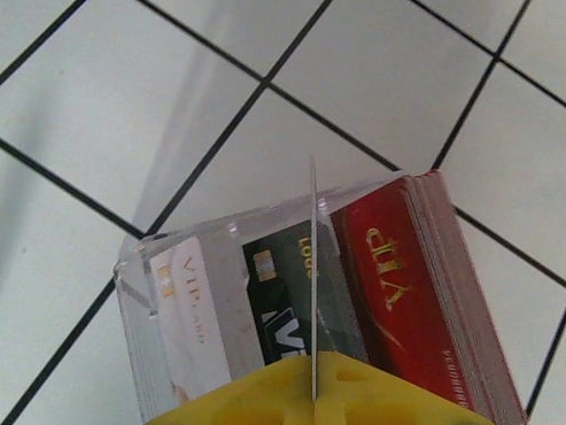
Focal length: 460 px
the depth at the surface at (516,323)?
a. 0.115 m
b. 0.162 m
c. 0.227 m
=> c
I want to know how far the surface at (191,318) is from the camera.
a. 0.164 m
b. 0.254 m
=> a
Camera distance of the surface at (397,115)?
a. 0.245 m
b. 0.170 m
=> a
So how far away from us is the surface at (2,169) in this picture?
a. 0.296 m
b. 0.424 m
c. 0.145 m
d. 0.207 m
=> d
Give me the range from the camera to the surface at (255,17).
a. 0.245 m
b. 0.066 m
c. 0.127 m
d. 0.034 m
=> a
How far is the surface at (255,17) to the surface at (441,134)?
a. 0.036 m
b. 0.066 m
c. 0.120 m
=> c
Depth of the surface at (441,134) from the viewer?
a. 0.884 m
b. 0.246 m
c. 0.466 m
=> b
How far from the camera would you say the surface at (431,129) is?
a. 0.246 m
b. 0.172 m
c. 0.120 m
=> a
